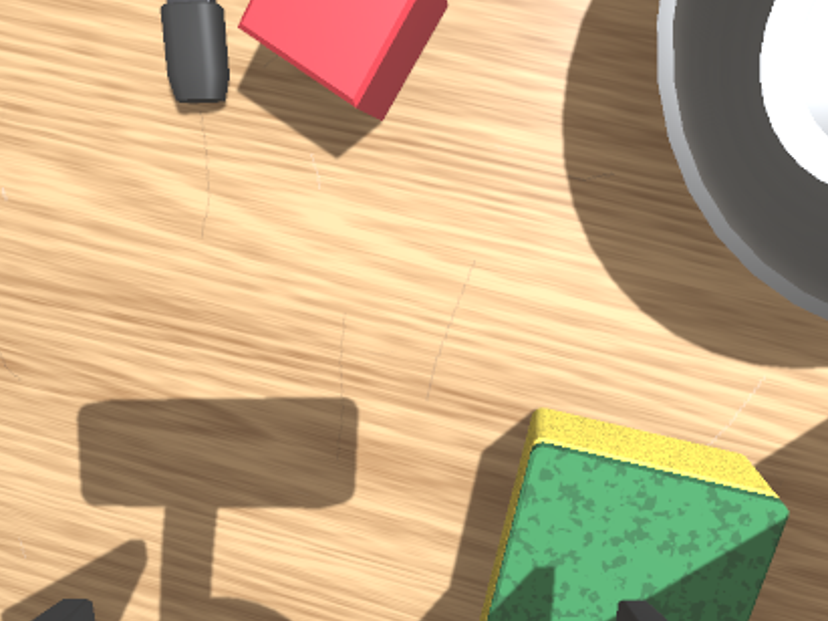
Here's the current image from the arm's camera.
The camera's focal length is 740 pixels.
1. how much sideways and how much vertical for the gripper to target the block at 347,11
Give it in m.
left: 0.003, up: 0.114
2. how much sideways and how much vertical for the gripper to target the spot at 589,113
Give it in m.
right: 0.057, up: 0.094
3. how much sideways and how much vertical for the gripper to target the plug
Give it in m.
left: 0.045, up: 0.115
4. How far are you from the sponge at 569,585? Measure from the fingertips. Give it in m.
0.066
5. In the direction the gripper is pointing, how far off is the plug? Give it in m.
0.089
